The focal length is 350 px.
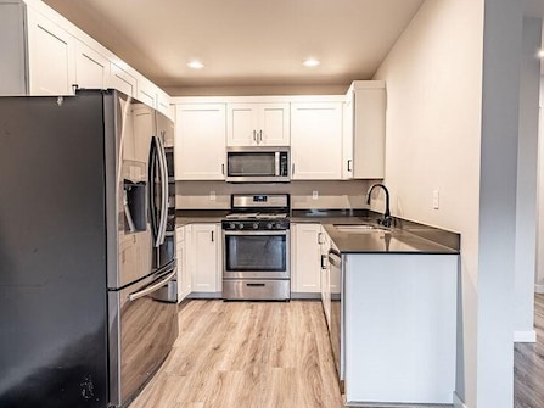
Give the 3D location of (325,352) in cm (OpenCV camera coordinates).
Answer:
(40, 111, 261)

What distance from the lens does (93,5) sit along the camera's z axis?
8.19 feet

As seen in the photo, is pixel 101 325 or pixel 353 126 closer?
pixel 101 325

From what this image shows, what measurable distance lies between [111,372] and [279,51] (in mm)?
2847

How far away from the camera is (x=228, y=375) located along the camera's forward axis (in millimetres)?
2307

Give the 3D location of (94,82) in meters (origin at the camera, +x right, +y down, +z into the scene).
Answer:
(-1.21, -0.83, 2.44)

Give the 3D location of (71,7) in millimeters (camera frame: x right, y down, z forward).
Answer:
(-1425, -1396, 2543)

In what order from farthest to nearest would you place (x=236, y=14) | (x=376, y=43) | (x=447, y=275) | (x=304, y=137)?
(x=304, y=137) > (x=376, y=43) > (x=236, y=14) > (x=447, y=275)

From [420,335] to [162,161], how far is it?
1.87 metres

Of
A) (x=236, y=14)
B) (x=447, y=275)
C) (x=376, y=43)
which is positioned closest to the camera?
(x=447, y=275)

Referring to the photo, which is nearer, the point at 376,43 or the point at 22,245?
the point at 22,245

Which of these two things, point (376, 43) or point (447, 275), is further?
point (376, 43)

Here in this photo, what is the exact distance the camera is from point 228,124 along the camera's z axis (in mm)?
4073

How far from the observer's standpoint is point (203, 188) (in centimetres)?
445

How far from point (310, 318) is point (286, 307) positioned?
0.40 m

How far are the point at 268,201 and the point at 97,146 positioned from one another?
2645mm

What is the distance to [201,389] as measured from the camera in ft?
7.07

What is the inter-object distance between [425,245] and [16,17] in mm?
2557

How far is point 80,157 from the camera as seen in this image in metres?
1.85

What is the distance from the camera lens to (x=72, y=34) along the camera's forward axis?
86.4 inches

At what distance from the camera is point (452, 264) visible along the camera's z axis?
1.86 metres

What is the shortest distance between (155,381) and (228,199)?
249cm

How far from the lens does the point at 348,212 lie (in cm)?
435
